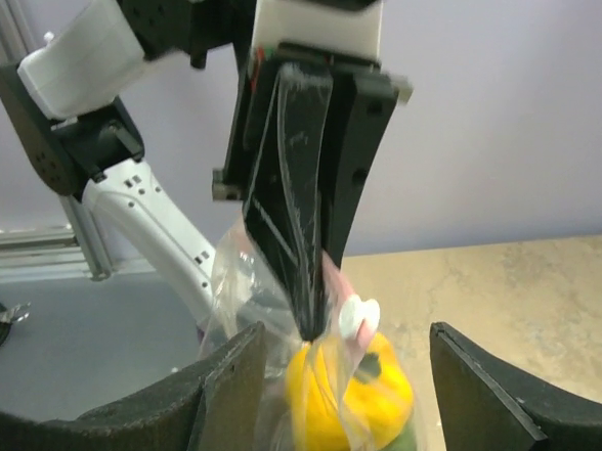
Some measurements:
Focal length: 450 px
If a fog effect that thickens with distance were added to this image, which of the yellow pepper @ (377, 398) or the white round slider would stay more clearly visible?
the white round slider

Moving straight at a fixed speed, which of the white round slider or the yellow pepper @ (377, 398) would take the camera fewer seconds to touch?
the white round slider

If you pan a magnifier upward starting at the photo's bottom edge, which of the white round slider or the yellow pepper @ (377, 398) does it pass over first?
the yellow pepper

